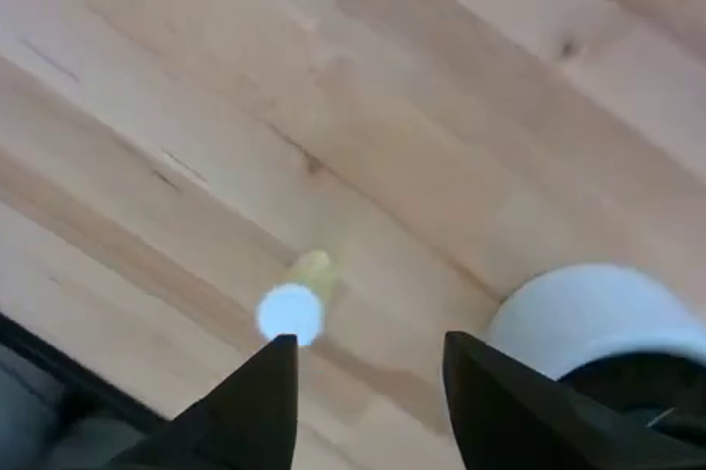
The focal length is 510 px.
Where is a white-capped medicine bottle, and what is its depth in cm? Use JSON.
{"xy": [291, 313], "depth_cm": 20.3}
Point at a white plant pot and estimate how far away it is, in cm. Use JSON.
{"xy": [633, 330], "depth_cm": 17.0}
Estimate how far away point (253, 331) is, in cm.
28.0
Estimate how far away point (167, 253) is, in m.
0.273
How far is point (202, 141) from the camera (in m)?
0.247
